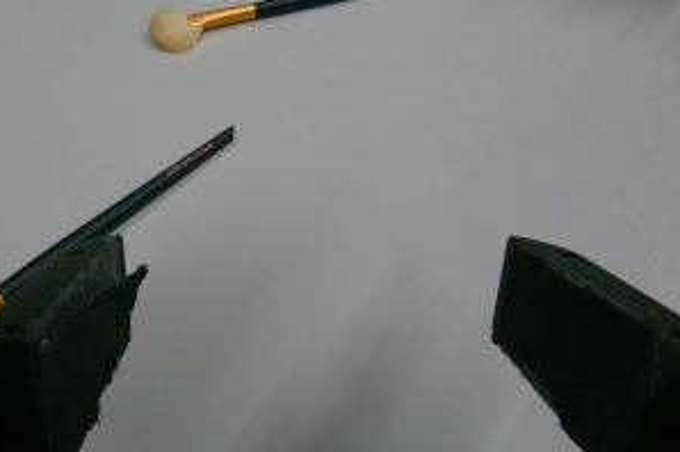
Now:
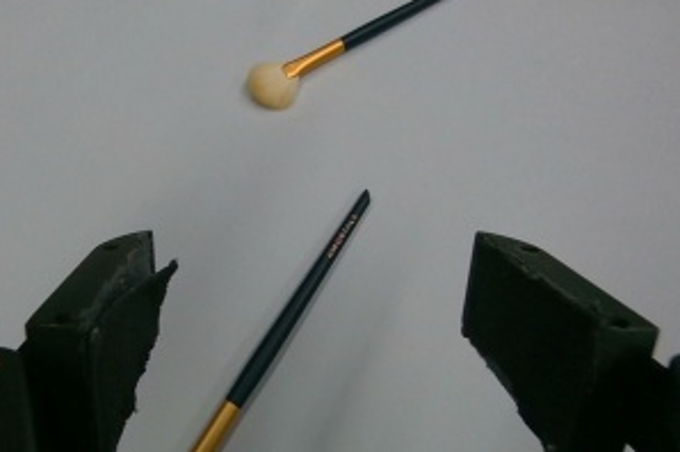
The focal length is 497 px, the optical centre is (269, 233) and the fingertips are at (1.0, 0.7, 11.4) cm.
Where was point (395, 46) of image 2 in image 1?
[309, 23]
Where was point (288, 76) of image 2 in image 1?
[192, 25]
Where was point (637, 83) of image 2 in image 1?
[546, 86]
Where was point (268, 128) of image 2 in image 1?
[160, 68]
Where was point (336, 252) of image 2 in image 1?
[180, 172]
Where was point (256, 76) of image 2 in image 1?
[159, 18]
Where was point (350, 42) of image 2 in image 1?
[263, 9]
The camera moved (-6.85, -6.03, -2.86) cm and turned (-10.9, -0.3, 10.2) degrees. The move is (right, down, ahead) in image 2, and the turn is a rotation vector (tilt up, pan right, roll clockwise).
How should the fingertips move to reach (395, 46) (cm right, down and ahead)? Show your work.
In image 1: (309, 23)
Lens distortion: small
Corrected for the turn = (309, 23) rotated by (10.9, 0.3, -10.2) degrees = (265, -104)
Shift in y = -104 - 46 = -150 px
Pixels from centre = -104 - 233 = -337 px
Depth = (focal length · move down - pixels from centre · move ahead) / shift = (497 · (-6.03) - (-337) · (-2.86)) / (-150) = (-2996.91 - 963.82) / (-150) = -3960.73 / (-150) = 26.4 cm
Right of the camera = (x - centre x) · depth / focal length = (395 - 269) · 26.4 / 497 = 6.7 cm
Down from the camera = (y - centre y) · depth / focal length = (46 - 233) · 26.4 / 497 = -9.9 cm
From the fingertips = (right, down, depth) - fingertips = (6.7, -9.9, 26.4) - (1.0, 0.7, 11.4) = (5.7, -10.6, 15.0) cm
If I closed now, would that point be between the fingertips? no
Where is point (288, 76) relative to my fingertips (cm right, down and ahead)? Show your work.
In image 1: (192, 25)
Lens distortion: small
Corrected for the turn = (192, 25) rotated by (10.9, 0.3, -10.2) degrees = (139, -77)
Shift in y = -77 - 76 = -153 px
Pixels from centre = -77 - 233 = -310 px
Depth = (focal length · move down - pixels from centre · move ahead) / shift = (497 · (-6.03) - (-310) · (-2.86)) / (-153) = (-2996.91 - 886.6) / (-153) = -3883.51 / (-153) = 25.4 cm
Right of the camera = (x - centre x) · depth / focal length = (288 - 269) · 25.4 / 497 = 1.0 cm
Down from the camera = (y - centre y) · depth / focal length = (76 - 233) · 25.4 / 497 = -8.0 cm
From the fingertips = (right, down, depth) - fingertips = (1.0, -8.0, 25.4) - (1.0, 0.7, 11.4) = (0.0, -8.7, 14.0) cm
If I closed now, would that point be between the fingertips? no
